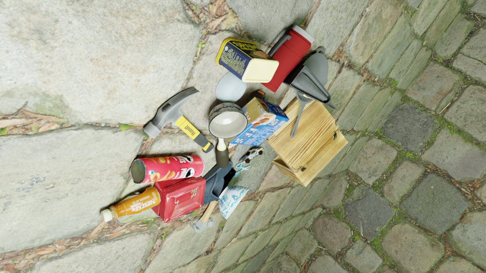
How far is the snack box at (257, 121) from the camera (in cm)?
115.0
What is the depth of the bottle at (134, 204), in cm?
100.3
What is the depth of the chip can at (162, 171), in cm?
101.1
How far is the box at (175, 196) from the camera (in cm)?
112.9
